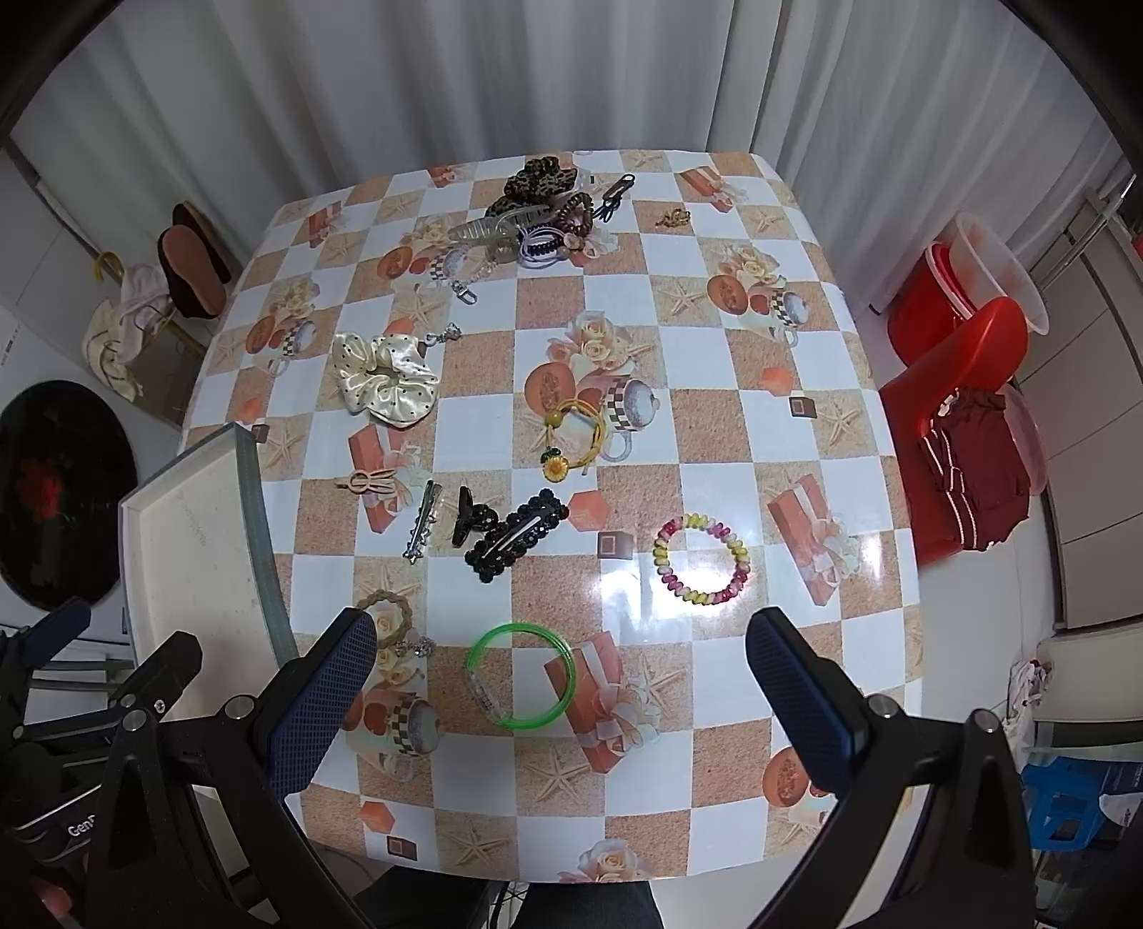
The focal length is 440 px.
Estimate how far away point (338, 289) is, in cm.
41.1
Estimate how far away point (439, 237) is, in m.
0.425
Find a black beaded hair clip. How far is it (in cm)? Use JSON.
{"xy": [509, 540], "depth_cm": 31.5}
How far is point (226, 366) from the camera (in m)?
0.389
